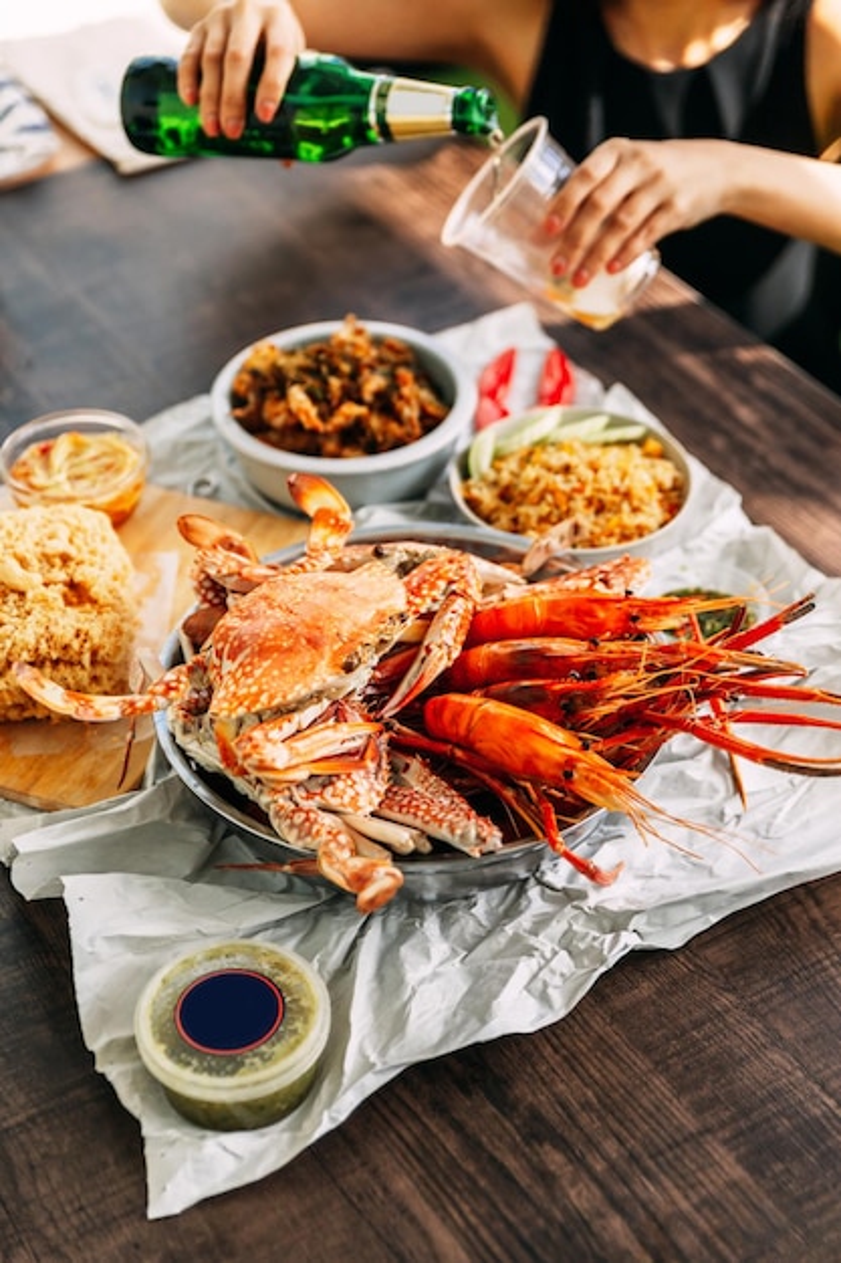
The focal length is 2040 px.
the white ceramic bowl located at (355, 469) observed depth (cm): 123.9
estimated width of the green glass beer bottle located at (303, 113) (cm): 6.8
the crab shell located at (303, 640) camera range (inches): 39.9
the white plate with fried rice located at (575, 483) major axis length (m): 0.150
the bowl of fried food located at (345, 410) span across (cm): 16.5
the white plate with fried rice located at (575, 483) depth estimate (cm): 124.3
